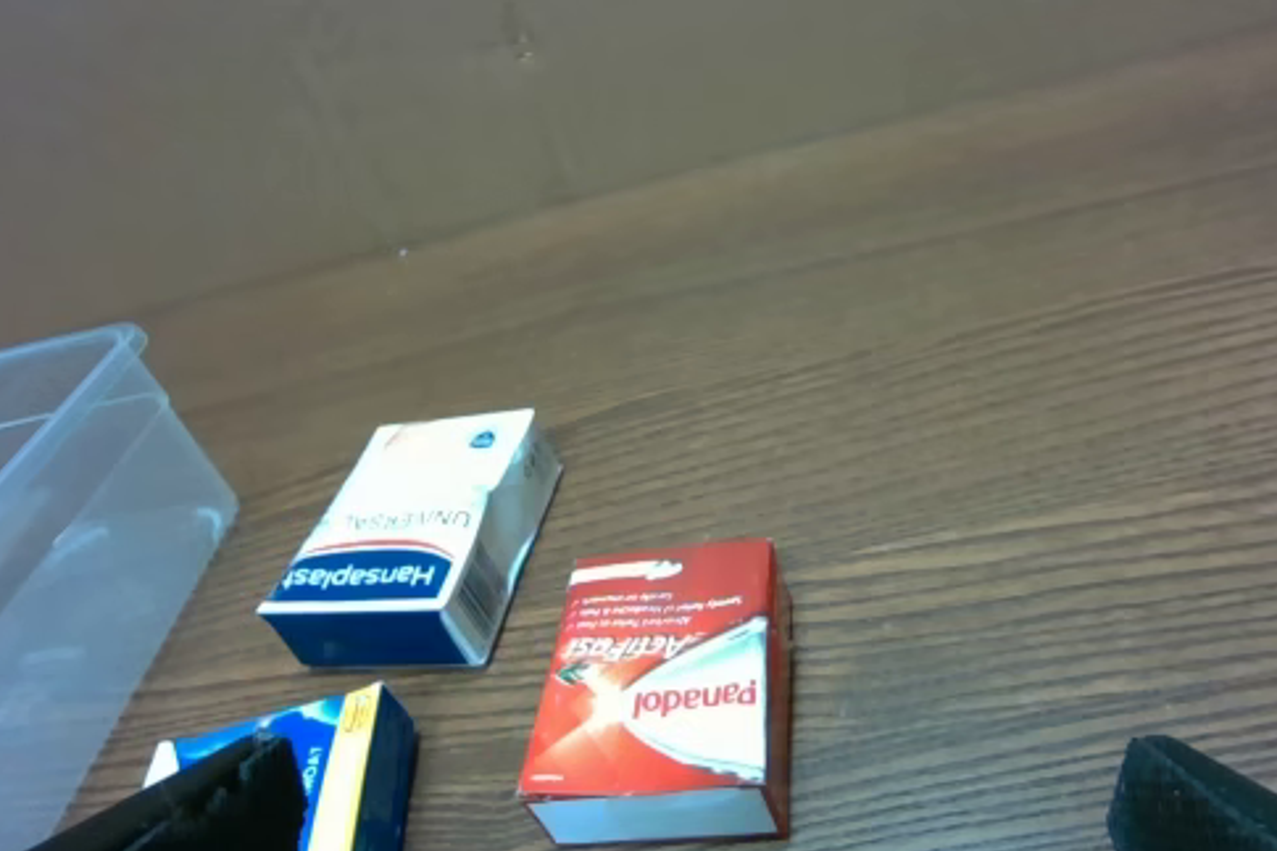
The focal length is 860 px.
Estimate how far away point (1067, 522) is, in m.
0.295
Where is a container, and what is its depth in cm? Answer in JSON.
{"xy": [46, 491], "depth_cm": 31.1}
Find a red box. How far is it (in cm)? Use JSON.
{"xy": [659, 749], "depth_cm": 23.8}
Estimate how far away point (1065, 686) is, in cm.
25.2
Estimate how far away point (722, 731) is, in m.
0.237
